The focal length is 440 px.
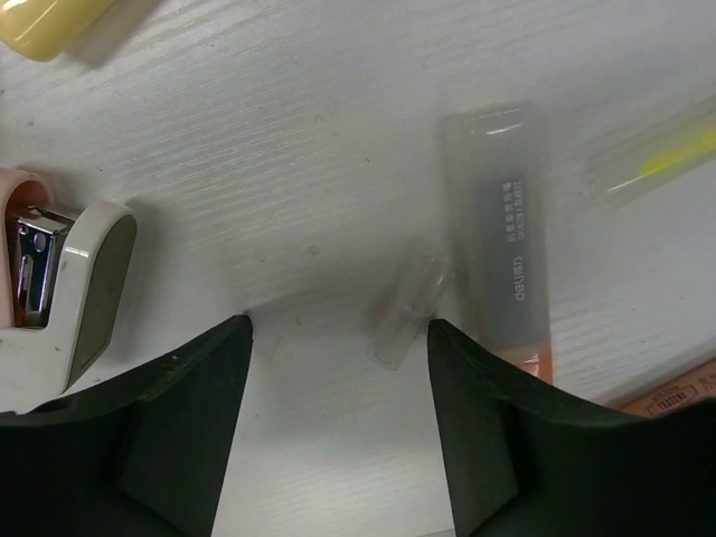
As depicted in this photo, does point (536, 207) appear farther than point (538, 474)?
Yes

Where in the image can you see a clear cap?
[410,303]

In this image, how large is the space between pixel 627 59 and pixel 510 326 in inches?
3.15

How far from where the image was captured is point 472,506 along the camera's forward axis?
0.094 m

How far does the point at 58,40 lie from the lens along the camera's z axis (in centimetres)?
10.4

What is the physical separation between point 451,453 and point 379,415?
53 mm

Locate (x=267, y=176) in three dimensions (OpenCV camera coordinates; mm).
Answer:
(-25, -29, 128)

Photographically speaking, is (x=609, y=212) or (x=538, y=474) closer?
(x=538, y=474)

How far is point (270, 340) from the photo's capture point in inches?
5.96

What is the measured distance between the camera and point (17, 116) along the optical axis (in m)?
0.121

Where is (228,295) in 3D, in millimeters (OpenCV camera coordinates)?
(-41, 7, 144)

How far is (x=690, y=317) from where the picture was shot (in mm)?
149

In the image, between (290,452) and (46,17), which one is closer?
(46,17)

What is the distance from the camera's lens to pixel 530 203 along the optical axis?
0.418ft

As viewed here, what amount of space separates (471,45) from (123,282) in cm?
12.5

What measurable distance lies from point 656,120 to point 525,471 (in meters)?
0.111

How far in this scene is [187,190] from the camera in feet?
0.425

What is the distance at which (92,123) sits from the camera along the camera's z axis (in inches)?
4.79
